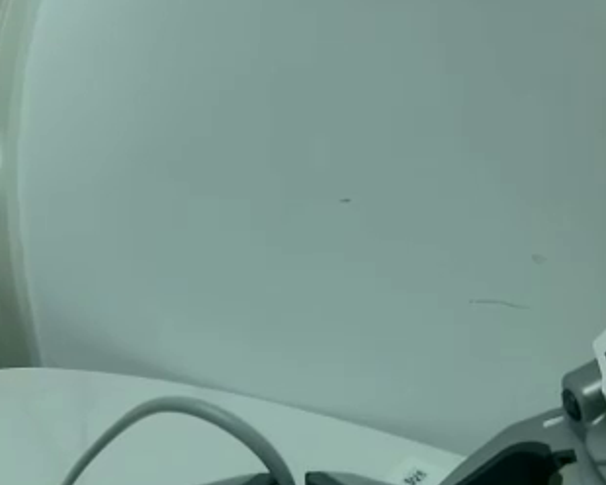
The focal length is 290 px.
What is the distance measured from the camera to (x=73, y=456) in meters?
0.19

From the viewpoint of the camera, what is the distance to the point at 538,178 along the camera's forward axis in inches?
10.11

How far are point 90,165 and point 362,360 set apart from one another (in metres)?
0.49

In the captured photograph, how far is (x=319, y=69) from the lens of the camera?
1.040 feet

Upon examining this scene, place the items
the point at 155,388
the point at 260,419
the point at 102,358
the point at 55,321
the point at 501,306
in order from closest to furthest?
1. the point at 501,306
2. the point at 260,419
3. the point at 155,388
4. the point at 102,358
5. the point at 55,321

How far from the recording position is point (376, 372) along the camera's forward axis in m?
0.30

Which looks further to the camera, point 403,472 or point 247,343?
point 247,343

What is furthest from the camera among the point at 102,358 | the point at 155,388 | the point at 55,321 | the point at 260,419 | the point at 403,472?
the point at 55,321

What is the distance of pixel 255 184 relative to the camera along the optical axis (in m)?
0.34

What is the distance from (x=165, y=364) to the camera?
39.0cm

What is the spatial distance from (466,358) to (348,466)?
165 mm

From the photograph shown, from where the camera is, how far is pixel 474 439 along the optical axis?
0.27 metres

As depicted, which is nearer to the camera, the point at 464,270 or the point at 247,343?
the point at 464,270

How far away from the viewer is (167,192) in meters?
0.38

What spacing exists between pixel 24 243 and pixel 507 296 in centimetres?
83.5

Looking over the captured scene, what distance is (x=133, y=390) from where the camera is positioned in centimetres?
33.7

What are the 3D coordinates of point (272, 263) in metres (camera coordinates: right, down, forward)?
(-0.034, 0.023, 0.335)

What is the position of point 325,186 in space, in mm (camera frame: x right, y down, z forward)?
(23, -59, 318)

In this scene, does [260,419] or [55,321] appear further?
[55,321]

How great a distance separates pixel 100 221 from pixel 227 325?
271 mm

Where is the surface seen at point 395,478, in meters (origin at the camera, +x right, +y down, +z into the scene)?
(0.079, 0.182, 0.181)

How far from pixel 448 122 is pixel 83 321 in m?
0.62

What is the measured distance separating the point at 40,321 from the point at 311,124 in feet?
2.20
